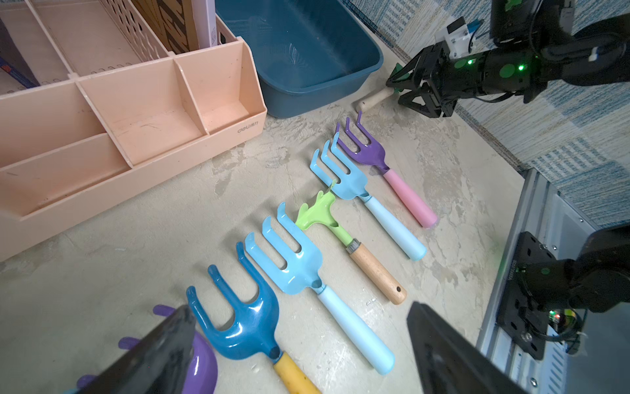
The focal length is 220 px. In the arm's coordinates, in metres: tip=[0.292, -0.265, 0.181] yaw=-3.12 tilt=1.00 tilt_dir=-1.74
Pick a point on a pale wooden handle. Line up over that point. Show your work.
Pale wooden handle: pixel (373, 98)
Spot straight below the gripper: (261, 319)
Gap right in the picture ≈ 0.176 m
Gap up in the picture ≈ 0.343 m
Picture right, in the arm's axes = (cos(yaw), sin(yaw)) = (cos(-3.12), sin(-3.12)) = (-1.000, -0.022)
Picture up, in the arm's axes = (-sin(yaw), cos(yaw)) = (0.022, -1.000)
Move = gap right × picture right + gap up × picture up = 0.176 × (-1.000, -0.022) + 0.343 × (0.022, -1.000) = (-0.168, -0.347) m
Goal = tip + move = (0.292, -0.265) + (-0.168, -0.347) = (0.124, -0.612) m
Distance to move = √((-0.168)² + (-0.347)²) = 0.386 m
Already lined up (within 0.02 m)? 0.386 ≥ 0.02, so no
